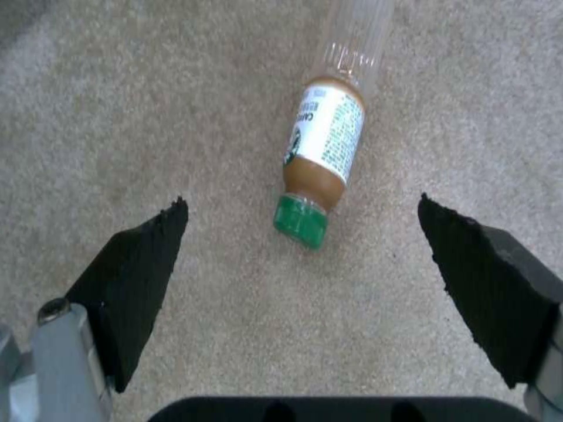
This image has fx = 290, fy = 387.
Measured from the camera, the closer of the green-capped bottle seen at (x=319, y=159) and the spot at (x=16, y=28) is the green-capped bottle seen at (x=319, y=159).
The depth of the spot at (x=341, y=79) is 22 centimetres.
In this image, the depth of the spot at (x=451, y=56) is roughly 26 centimetres.
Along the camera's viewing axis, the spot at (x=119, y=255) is 8 centimetres out.
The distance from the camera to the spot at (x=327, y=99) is 21 centimetres.
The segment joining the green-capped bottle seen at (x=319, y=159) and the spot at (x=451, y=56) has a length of 16 centimetres.
